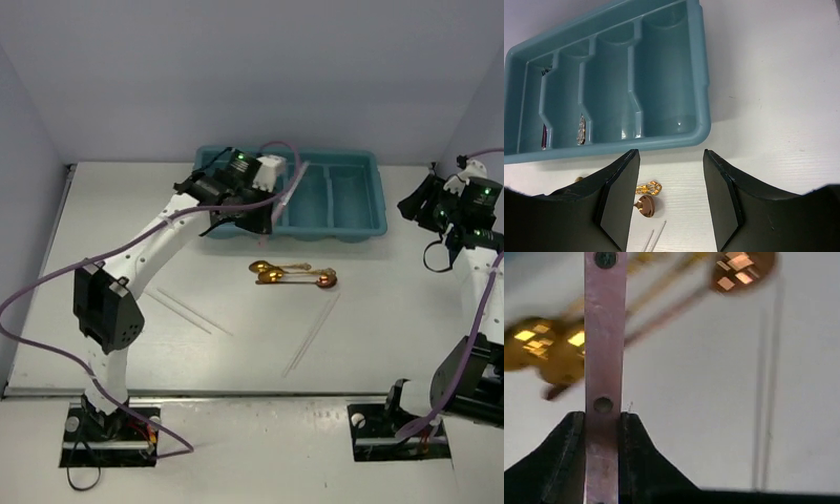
distance camera the surface at (724, 294)
Report lengths in inches. Just the number.
14.3
Which is further into the scene, the flat pink-handled utensil located at (606, 297) or the copper spoon located at (745, 264)?
copper spoon
Is the surface at (548, 318) or is the surface at (781, 355) the farther one from the camera?
surface at (781, 355)
